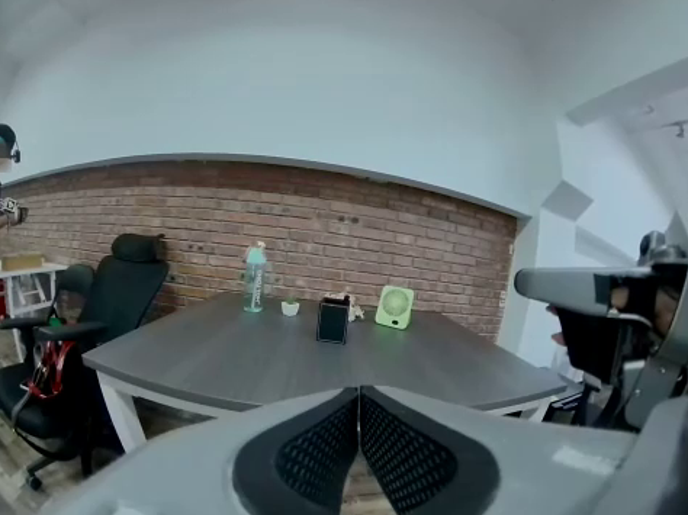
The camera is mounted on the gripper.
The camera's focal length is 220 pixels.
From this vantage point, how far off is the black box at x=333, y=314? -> 63.7cm
